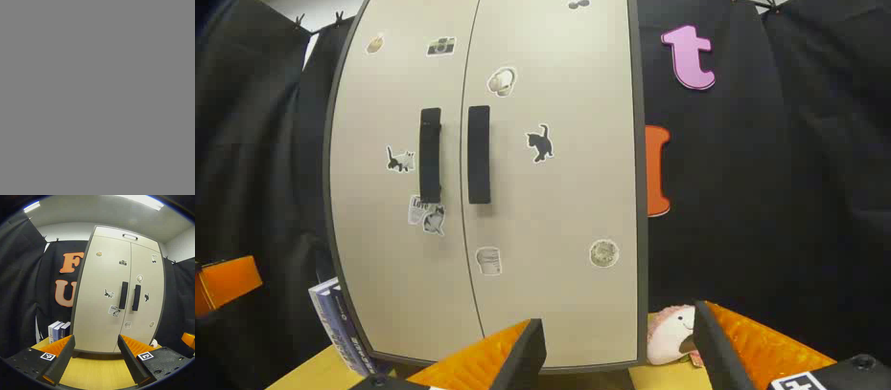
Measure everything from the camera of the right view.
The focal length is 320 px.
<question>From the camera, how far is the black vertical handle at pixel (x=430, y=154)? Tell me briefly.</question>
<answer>The black vertical handle at pixel (x=430, y=154) sits about 421 millimeters away.</answer>
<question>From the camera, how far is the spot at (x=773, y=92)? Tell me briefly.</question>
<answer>The spot at (x=773, y=92) sits about 851 millimeters away.</answer>
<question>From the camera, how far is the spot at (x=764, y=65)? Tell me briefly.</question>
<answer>The spot at (x=764, y=65) sits about 844 millimeters away.</answer>
